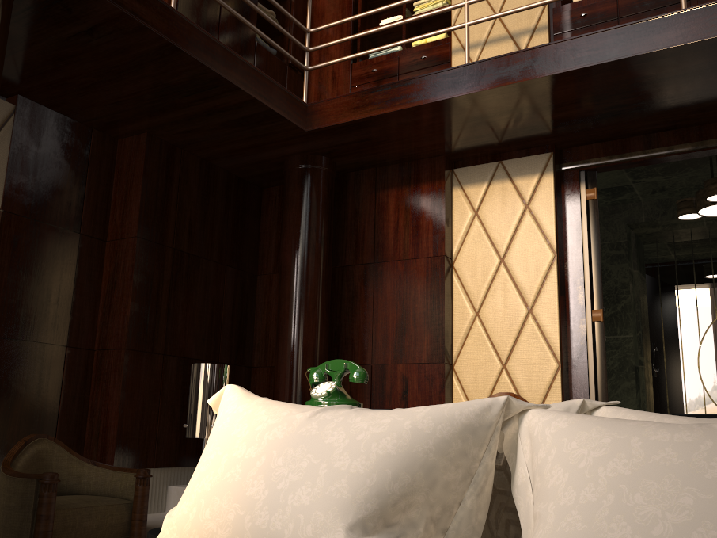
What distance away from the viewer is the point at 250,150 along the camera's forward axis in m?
4.15

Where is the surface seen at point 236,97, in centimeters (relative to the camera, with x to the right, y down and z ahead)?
(-61, -85, 348)

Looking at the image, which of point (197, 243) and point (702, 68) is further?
point (197, 243)

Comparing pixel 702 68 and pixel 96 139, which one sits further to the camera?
pixel 96 139

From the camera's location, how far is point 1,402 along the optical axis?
3275mm

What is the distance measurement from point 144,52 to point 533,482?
280 cm

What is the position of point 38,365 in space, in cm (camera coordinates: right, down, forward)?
(-160, 48, 346)

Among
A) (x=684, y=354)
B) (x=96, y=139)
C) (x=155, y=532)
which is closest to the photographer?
(x=155, y=532)

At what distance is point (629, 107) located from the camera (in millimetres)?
3493

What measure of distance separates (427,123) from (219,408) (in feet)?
9.30

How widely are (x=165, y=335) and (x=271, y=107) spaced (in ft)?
4.56

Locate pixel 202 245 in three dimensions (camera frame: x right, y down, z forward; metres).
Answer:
(-0.94, -0.14, 4.23)

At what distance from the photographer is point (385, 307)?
4.12m

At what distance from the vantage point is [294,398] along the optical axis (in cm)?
388

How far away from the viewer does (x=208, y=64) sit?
3.20 metres

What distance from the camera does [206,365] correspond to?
1.72 metres

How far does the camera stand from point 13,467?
2758mm

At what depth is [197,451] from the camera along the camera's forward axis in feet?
13.2

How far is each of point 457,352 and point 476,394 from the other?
0.85ft

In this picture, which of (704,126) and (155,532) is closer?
(155,532)

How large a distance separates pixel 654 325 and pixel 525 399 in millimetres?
2145

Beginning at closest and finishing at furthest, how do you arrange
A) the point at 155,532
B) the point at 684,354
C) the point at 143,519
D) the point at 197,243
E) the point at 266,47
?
the point at 155,532 < the point at 143,519 < the point at 197,243 < the point at 266,47 < the point at 684,354

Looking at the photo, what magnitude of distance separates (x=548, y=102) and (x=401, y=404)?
1786mm
